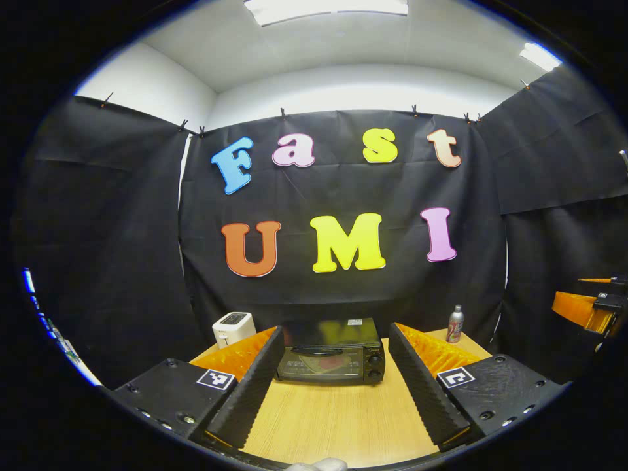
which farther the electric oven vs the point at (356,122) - The point at (356,122).
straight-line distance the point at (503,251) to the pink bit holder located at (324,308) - No pink bit holder in this image.
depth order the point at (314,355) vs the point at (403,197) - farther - The point at (403,197).
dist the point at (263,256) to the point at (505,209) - 126.9 cm.
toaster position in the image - (233,328)
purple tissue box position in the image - Not in frame.
